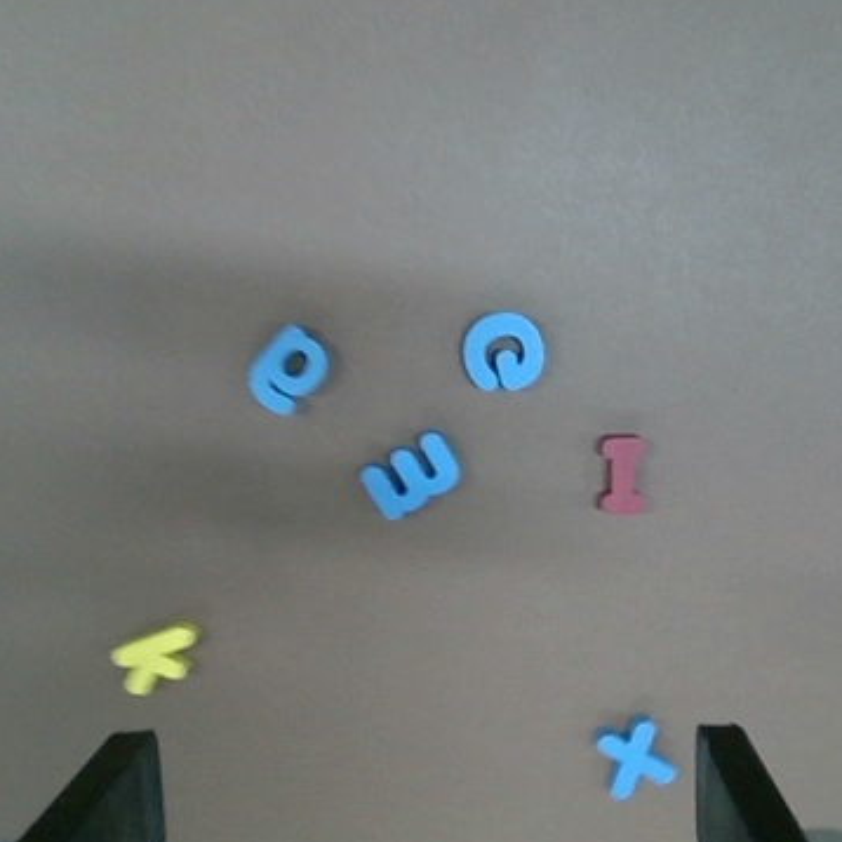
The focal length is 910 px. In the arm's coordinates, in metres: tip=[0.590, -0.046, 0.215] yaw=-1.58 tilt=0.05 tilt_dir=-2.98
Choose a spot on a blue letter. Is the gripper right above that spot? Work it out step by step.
Blue letter: at (497, 370)
Spot straight below the gripper: (452, 473)
Offset right in the image ≈ 0.019 m
Offset up in the image ≈ 0.041 m
Image right, in the arm's axes = (cos(yaw), sin(yaw)) = (cos(-1.58), sin(-1.58)) = (-0.009, -1.000)
Image up, in the arm's axes = (-sin(yaw), cos(yaw)) = (1.000, -0.009)
Move = offset right · image right + offset up · image up = 0.019 · (-0.009, -1.000) + 0.041 · (1.000, -0.009) = (0.041, -0.019) m
Target = tip + move = (0.590, -0.046) + (0.041, -0.019) = (0.631, -0.065) m
Distance to move = √(0.041² + (-0.019)²) = 0.045 m
Lined up (within 0.02 m)? 0.045 ≥ 0.02, so no
